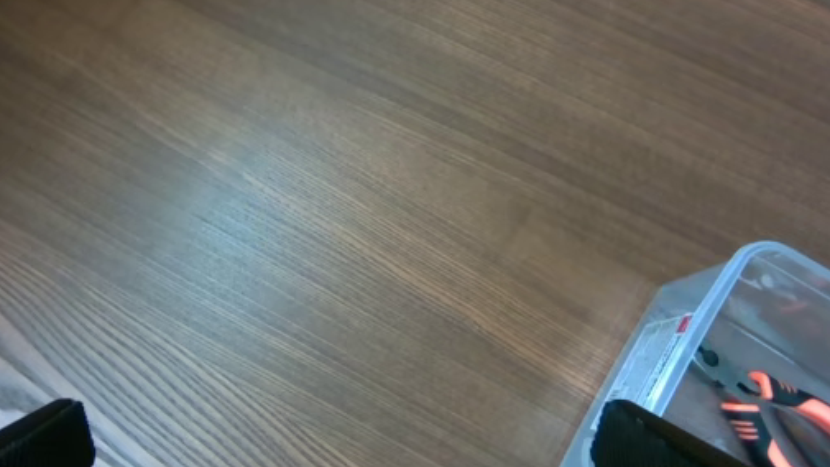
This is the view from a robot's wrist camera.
(1) What is the lateral distance, with direction, from the gripper tips to the pliers near (765, 400)? (in centimeters) Positive means right.
Solution: 28.7
